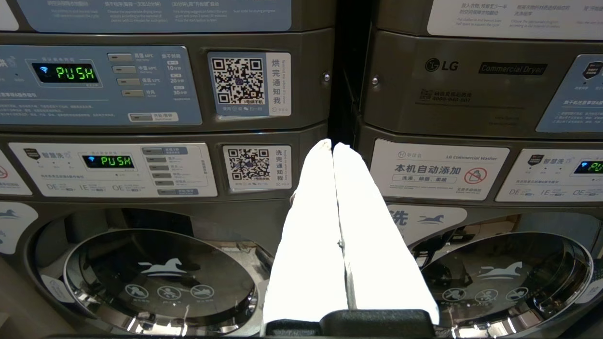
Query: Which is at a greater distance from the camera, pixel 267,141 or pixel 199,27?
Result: pixel 267,141
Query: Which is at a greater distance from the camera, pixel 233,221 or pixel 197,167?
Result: pixel 233,221
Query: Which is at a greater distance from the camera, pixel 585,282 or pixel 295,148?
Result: pixel 585,282
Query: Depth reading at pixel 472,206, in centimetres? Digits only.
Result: 52.4
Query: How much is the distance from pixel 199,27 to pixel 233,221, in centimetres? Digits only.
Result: 32.3
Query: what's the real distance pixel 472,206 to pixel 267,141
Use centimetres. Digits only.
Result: 35.4
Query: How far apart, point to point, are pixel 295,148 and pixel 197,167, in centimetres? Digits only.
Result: 15.0
